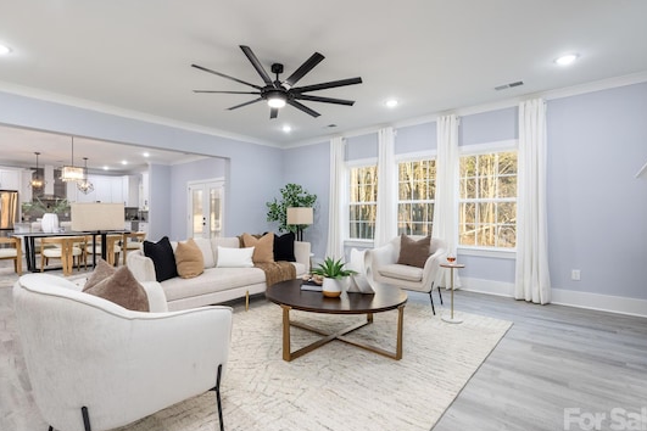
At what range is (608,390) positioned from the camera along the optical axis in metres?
2.32

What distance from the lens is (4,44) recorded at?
290 centimetres

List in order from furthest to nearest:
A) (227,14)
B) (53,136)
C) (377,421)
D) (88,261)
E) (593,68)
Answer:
(88,261), (53,136), (593,68), (227,14), (377,421)

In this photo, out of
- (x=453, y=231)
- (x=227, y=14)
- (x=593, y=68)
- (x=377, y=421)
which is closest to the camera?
(x=377, y=421)

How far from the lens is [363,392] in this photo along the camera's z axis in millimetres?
2167

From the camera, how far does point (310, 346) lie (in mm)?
2731

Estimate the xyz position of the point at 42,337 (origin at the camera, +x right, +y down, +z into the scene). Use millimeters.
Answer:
(-1126, 489, 1228)

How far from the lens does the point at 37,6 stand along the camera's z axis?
7.85 ft

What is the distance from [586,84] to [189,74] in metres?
4.74

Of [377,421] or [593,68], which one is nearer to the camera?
[377,421]

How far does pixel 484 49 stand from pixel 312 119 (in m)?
2.84

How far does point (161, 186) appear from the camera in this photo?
937cm

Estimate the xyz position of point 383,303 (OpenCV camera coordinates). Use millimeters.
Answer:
(468, 712, 2687)

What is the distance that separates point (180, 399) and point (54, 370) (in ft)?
1.86

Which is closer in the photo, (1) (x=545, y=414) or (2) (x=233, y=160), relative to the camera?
(1) (x=545, y=414)

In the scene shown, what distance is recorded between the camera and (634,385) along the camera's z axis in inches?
94.1

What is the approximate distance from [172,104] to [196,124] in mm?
1090

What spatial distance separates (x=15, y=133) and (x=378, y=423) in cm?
780

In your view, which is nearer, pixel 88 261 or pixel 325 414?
pixel 325 414

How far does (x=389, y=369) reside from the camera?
2.50m

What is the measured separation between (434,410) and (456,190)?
378cm

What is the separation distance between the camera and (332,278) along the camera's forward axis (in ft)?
9.32

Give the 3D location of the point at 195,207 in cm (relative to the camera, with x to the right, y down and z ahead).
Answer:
(-352, -22, 875)
